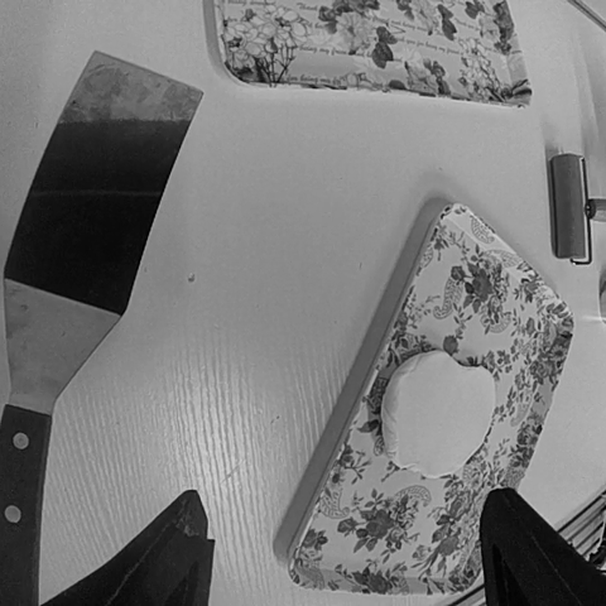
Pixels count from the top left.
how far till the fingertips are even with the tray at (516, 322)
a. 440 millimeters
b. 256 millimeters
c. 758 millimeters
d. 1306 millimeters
b.
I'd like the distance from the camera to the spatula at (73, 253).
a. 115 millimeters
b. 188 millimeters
b.
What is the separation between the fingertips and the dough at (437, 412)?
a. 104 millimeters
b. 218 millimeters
b.
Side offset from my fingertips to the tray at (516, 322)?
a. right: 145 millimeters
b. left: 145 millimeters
a.
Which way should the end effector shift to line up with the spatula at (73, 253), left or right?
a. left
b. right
a.
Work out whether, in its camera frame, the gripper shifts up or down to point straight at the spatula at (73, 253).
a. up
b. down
a.
